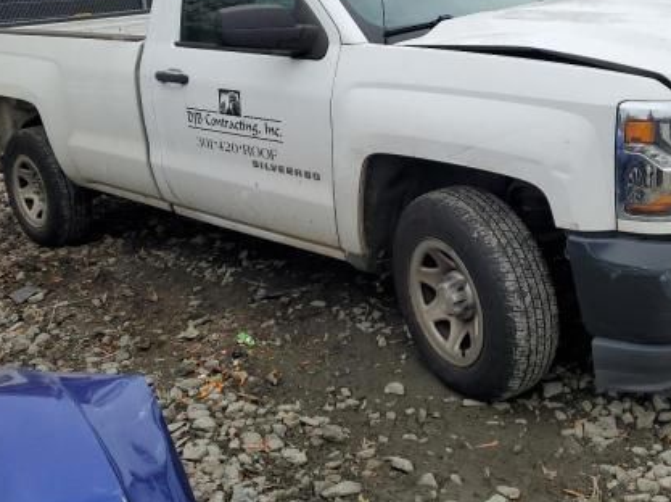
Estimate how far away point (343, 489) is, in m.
2.749
